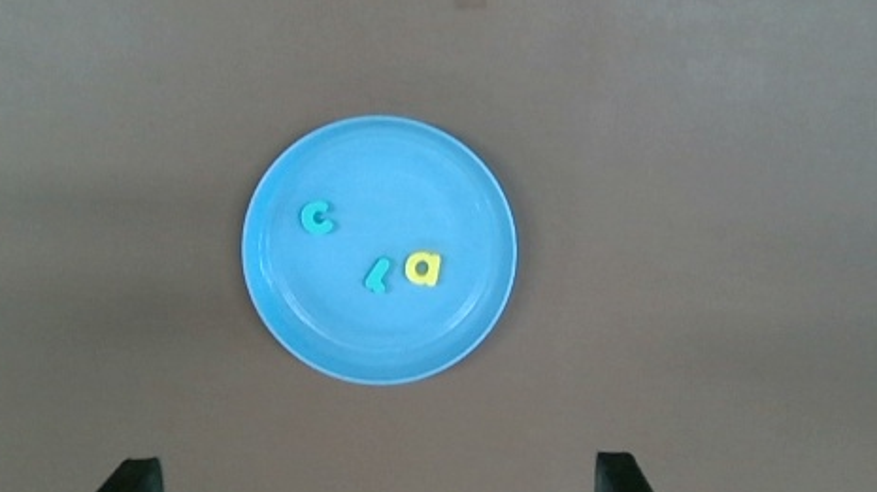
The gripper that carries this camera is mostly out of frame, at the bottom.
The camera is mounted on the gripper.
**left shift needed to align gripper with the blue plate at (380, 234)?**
Yes.

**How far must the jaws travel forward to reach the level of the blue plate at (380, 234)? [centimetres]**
About 38.4 cm.

